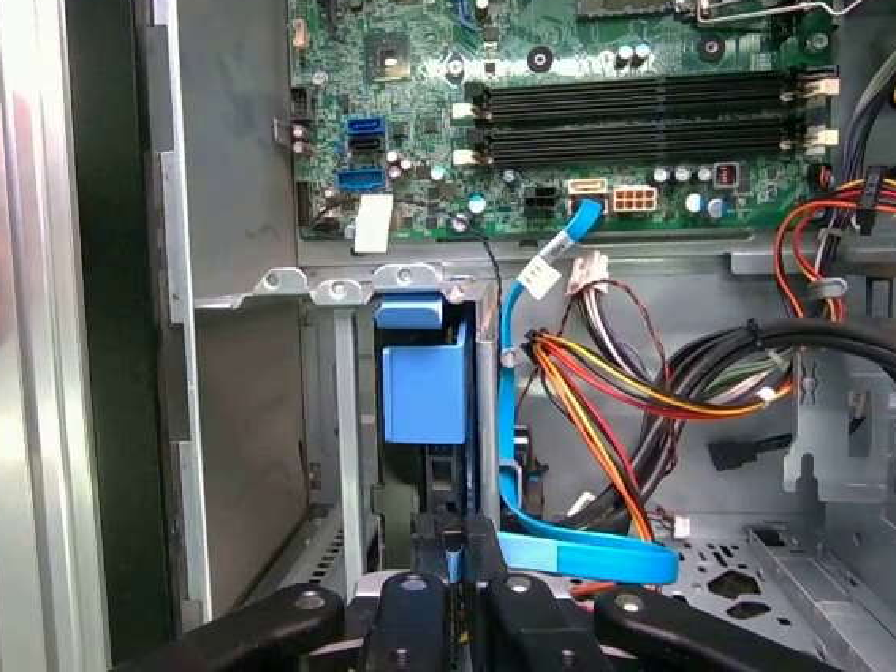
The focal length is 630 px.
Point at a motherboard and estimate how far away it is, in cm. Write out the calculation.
Location: (499, 70)
Edge pixels: (292, 76), (833, 76)
Size in the image = 833 − 292 = 541 px
Actual size ≈ 23.8 cm
Depth = focal length × actual size / size in the image = 630 × 23.8 / 541 = 27.7 cm
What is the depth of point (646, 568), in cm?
15.9
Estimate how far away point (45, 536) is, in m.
0.37
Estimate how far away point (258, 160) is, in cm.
27.3
